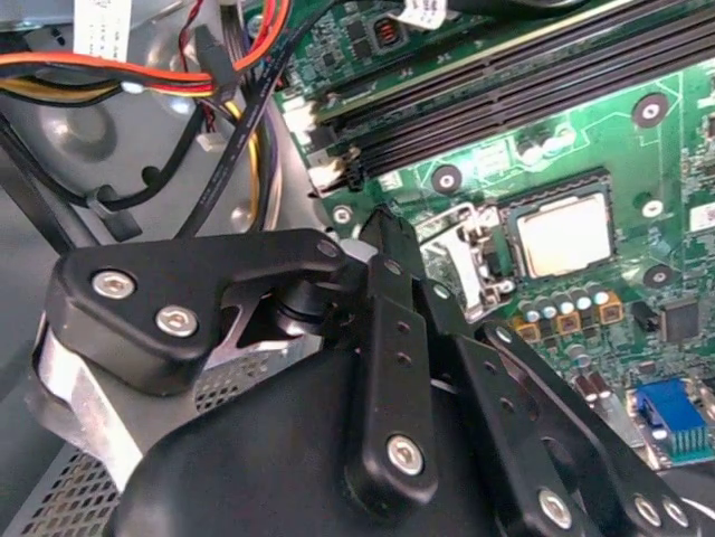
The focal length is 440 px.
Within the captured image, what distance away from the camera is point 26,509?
12.7 cm

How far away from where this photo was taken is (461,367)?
0.093 m

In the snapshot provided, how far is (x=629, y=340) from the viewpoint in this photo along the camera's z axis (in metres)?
0.215

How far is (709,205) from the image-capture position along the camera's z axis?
6.95 inches

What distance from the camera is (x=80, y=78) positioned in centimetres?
15.8

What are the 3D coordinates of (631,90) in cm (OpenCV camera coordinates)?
(9.8, -6.3, 15.6)

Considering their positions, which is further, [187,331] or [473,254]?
[473,254]

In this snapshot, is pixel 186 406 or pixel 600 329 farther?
pixel 600 329

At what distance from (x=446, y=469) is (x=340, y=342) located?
41mm

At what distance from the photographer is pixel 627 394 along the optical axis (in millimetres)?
232

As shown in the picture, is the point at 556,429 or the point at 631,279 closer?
the point at 556,429

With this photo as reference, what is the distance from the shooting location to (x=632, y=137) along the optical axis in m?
0.164

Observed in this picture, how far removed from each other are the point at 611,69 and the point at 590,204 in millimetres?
49

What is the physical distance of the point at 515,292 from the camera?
200mm

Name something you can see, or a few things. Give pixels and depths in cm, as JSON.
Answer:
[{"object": "green motherboard", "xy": [626, 147], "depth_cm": 16.6}, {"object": "cpu", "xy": [565, 237], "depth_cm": 17.9}, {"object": "metal retention plate", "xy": [464, 266], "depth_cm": 19.1}]

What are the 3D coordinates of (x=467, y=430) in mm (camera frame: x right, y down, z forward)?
(21, 31, 82)

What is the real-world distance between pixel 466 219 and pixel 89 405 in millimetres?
145

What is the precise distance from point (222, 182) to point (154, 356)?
0.353ft
